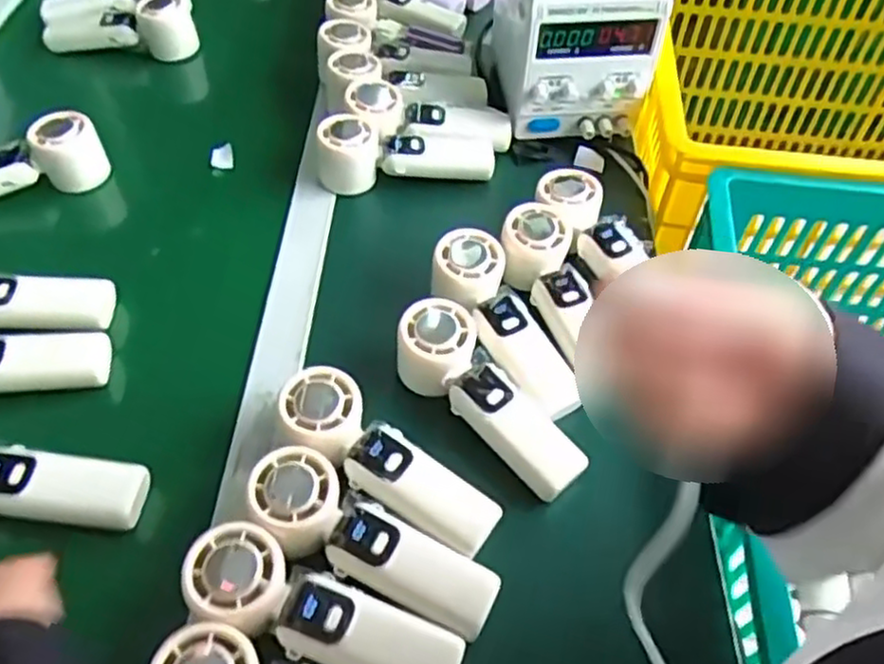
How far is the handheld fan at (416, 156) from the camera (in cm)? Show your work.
Endpoints: (316, 154), (494, 154)
Physical span ≈ 17.1 cm
Apparent span = 494 - 316 = 178 px
Focal length ≈ 710 px
Depth = focal length * physical span / apparent span = 710 * 17.1 / 178 = 68.2 cm
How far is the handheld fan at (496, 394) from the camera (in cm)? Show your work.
Endpoints: (405, 310), (557, 496)
Physical span ≈ 17.4 cm
Apparent span = sqrt((557 - 405)^2 + (496 - 310)^2) = 240 px
Depth = focal length * physical span / apparent span = 710 * 17.4 / 240 = 51.5 cm
